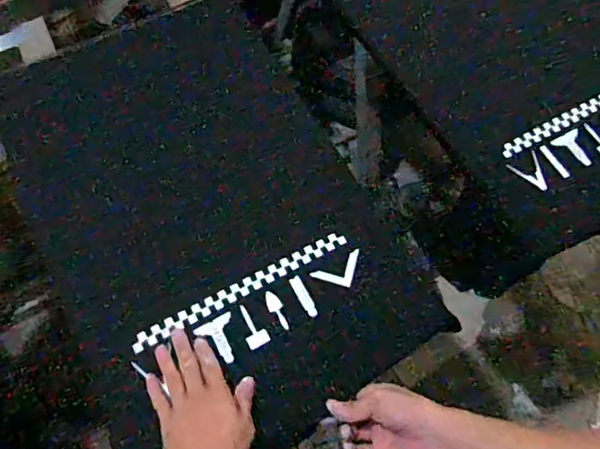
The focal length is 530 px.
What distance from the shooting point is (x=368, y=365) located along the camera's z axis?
617 mm

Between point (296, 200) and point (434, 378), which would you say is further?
point (296, 200)

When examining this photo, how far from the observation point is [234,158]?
70.5 centimetres

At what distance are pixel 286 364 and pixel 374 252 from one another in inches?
6.79

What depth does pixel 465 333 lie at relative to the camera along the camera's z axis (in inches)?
22.93

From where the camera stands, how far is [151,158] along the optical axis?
0.685 metres

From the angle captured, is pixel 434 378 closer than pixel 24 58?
Yes

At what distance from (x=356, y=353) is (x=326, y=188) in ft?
0.691

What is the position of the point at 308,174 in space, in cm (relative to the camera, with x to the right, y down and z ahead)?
(1.0, -6.8, 70.1)

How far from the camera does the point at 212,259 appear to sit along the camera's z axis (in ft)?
2.198

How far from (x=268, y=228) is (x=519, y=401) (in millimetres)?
338

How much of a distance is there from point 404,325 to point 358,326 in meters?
0.054

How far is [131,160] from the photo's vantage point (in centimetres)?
67.7

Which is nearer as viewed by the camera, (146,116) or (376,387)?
(376,387)

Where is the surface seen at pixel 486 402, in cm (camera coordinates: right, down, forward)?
(18.9, 18.1, 56.2)

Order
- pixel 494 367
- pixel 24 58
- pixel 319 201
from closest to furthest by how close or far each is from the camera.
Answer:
pixel 494 367, pixel 319 201, pixel 24 58

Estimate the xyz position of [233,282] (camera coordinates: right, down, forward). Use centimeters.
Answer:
(-8.4, 7.1, 66.2)

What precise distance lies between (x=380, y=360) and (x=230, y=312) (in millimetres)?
184

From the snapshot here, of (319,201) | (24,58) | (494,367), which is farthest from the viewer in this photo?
(24,58)

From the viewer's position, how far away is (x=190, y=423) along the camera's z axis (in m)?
0.565

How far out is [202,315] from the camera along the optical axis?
644mm

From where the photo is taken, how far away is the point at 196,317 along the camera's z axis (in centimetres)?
64.3

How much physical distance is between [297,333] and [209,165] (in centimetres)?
24.6
